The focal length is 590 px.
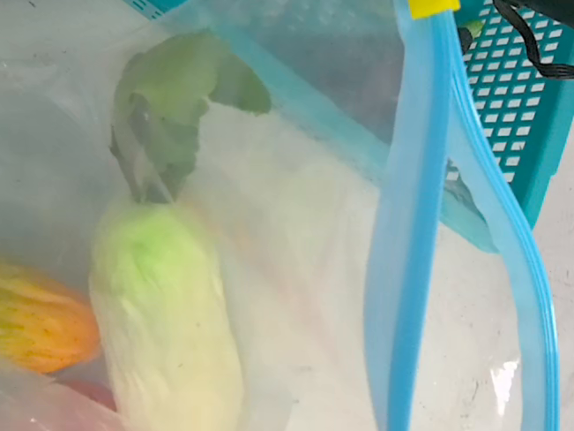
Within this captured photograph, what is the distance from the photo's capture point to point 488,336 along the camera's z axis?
42.9cm

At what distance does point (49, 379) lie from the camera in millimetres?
267

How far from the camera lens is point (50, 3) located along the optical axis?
0.322 metres

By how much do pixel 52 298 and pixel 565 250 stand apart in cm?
38.5

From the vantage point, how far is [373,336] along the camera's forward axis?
4.06 inches

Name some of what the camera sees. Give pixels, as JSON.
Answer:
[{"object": "light-blue zipper", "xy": [402, 240]}]

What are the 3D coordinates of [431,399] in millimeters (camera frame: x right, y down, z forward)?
(101, 117, 406)

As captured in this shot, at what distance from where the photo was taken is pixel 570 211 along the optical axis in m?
0.476

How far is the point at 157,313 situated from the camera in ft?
0.853

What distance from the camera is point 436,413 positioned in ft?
1.334

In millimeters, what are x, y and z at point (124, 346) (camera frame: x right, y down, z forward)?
(-61, 48, 261)

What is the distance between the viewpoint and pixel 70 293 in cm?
27.6
